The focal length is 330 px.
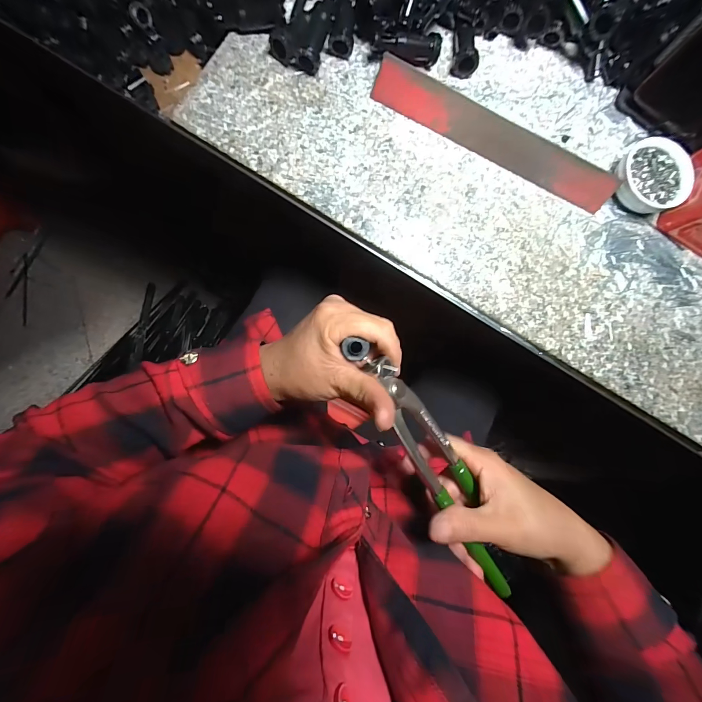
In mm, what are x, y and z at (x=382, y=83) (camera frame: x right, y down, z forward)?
(30, -258, 319)

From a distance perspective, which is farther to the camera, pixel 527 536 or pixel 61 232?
pixel 61 232

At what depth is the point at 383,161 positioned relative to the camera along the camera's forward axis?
1.060 feet

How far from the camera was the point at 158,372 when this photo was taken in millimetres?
247

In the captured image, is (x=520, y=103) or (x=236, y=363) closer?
(x=236, y=363)

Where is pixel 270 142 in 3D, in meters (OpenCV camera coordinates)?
(-0.076, -0.196, 0.311)

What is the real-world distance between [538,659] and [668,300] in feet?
1.21

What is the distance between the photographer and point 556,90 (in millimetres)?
355

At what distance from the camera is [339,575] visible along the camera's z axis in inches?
7.68

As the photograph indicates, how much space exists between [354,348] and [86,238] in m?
1.22

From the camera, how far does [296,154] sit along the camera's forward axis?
1.029ft

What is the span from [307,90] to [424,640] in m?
0.43

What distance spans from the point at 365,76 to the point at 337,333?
0.928 feet

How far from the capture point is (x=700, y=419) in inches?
13.58

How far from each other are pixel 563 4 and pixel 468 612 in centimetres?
53.6

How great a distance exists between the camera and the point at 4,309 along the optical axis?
3.313 ft

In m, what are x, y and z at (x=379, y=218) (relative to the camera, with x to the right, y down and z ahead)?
(0.027, -0.128, 0.318)

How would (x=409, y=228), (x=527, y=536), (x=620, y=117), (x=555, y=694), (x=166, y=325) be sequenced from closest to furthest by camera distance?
(x=555, y=694) → (x=527, y=536) → (x=409, y=228) → (x=620, y=117) → (x=166, y=325)

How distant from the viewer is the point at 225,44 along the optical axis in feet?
1.03

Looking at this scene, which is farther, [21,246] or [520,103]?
[21,246]

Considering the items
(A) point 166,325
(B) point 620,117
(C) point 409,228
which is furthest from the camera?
(A) point 166,325

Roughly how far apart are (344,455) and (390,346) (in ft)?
0.35

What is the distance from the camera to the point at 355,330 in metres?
0.22
